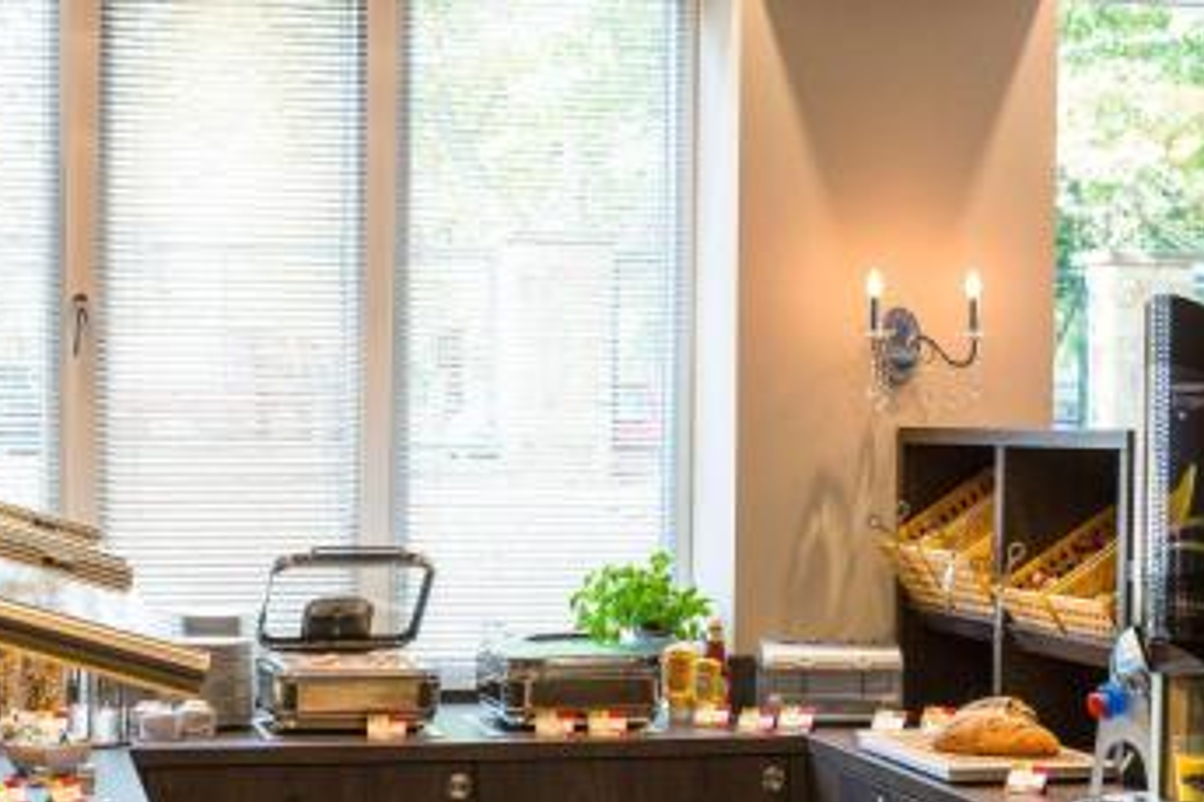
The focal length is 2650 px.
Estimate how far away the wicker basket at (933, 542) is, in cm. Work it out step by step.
Edge pixels: (984, 471), (984, 614)
True size: about 31.9 cm
Size in the image = 614 - 471 = 143 px
Distance = focal length * true size / size in the image = 2650 * 31.9 / 143 = 591.2 cm
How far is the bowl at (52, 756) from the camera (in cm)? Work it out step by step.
Edge pixels: (3, 751), (91, 751)
True size: about 15.5 cm
Size in the image = 91 - 3 = 88 px
Distance = focal length * true size / size in the image = 2650 * 15.5 / 88 = 466.8 cm
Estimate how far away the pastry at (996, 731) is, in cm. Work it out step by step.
Edge pixels: (929, 736), (1060, 743)
True size: about 24.7 cm
Size in the image = sqrt((1060 - 929)^2 + (743 - 736)^2) = 131 px
Distance = focal length * true size / size in the image = 2650 * 24.7 / 131 = 499.7 cm
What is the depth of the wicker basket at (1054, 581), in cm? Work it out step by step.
Edge pixels: (1103, 509), (1103, 638)
True size: about 25.6 cm
Size in the image = 638 - 509 = 129 px
Distance = focal length * true size / size in the image = 2650 * 25.6 / 129 = 525.9 cm
